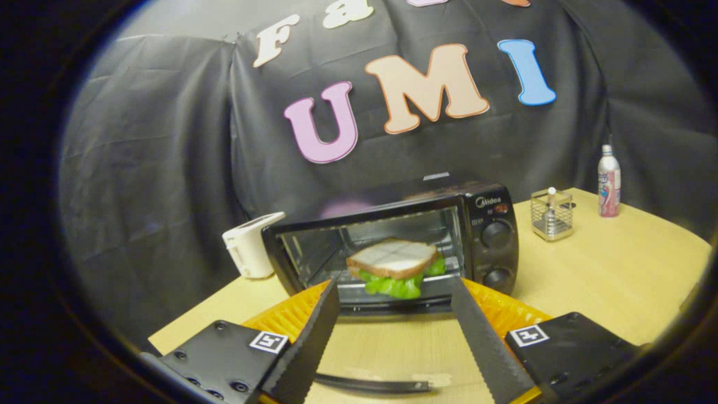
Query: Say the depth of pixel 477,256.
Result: about 232 millimetres
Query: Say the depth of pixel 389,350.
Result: about 237 millimetres
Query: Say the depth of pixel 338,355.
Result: about 245 millimetres
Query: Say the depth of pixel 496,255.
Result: about 224 millimetres
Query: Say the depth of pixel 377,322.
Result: about 313 millimetres
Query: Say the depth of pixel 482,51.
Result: about 509 millimetres
